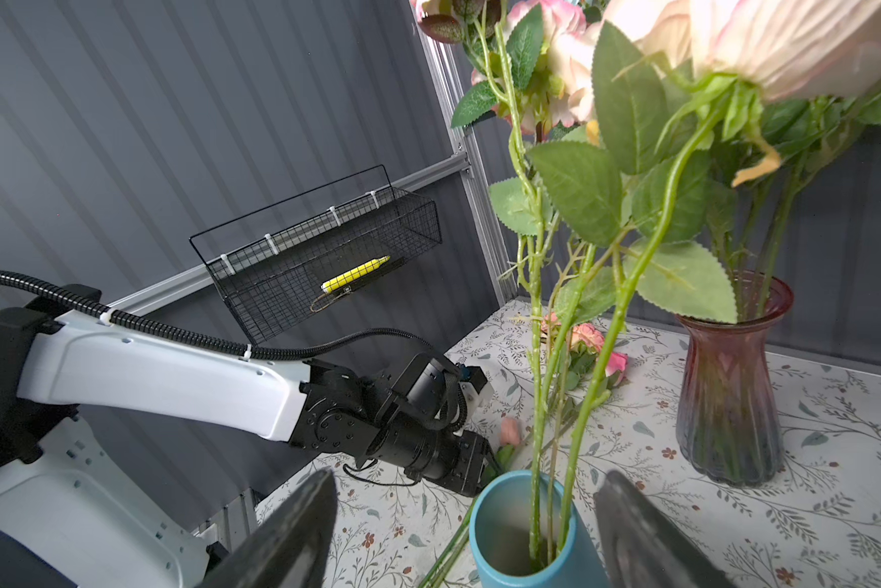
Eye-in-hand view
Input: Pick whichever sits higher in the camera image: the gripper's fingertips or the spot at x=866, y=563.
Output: the gripper's fingertips
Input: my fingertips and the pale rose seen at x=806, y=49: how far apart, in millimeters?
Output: roughly 163 millimeters
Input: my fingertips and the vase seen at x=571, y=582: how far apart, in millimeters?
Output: roughly 152 millimeters
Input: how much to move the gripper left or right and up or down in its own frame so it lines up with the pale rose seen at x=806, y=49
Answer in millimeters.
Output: right by 105 millimeters, then up by 105 millimeters
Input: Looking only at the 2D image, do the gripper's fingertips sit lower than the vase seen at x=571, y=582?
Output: no
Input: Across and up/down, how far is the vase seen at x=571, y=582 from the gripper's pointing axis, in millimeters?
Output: right by 57 millimeters, then down by 134 millimeters
